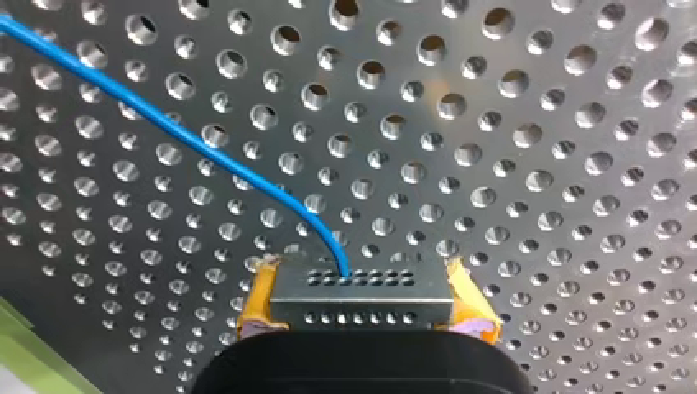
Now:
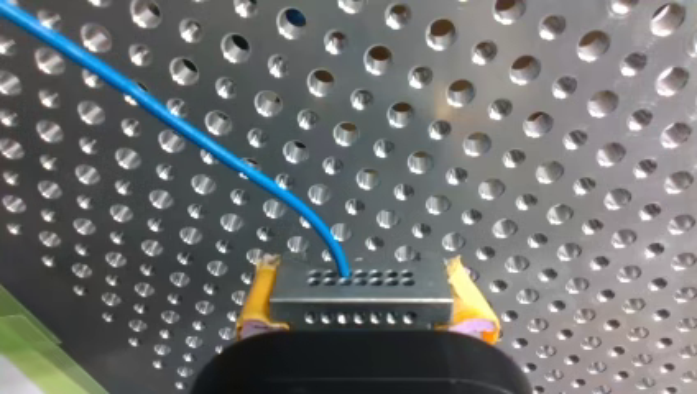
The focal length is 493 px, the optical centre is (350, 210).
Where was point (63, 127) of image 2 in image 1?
[61, 141]
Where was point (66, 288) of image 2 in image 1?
[67, 297]
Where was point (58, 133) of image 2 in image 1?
[56, 147]
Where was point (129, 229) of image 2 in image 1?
[128, 239]
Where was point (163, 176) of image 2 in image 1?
[161, 188]
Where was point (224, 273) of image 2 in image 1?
[223, 280]
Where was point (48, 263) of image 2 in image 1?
[48, 273]
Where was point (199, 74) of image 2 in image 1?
[195, 89]
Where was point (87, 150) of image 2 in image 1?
[86, 163]
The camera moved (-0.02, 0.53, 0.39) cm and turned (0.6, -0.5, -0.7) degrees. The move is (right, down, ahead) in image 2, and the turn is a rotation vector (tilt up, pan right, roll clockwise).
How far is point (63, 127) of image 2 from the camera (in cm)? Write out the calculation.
Match in image 1: (61, 141)
Lens distortion: small
Without the rotation = (61, 141) rotated by (-0.6, 0.5, 0.7) degrees = (68, 143)
Parallax in y = 143 - 127 = 16 px
Pixels from centre = 143 - 210 = -67 px
Depth = (focal length · move down - pixels from centre · move ahead) / parallax = (493 · 0.53 - (-67) · 0.39) / 16 = (261.29 - (-26.13)) / 16 = 287.42 / 16 = 18.0 cm
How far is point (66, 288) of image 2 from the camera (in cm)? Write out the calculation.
Match in image 1: (67, 297)
Lens distortion: small
Without the rotation = (67, 297) rotated by (-0.6, 0.5, 0.7) degrees = (71, 298)
Parallax in y = 298 - 288 = 10 px
Pixels from centre = 298 - 210 = 88 px
Depth = (focal length · move down - pixels from centre · move ahead) / parallax = (493 · 0.53 - 88 · 0.39) / 10 = (261.29 - 34.32) / 10 = 226.97 / 10 = 22.7 cm
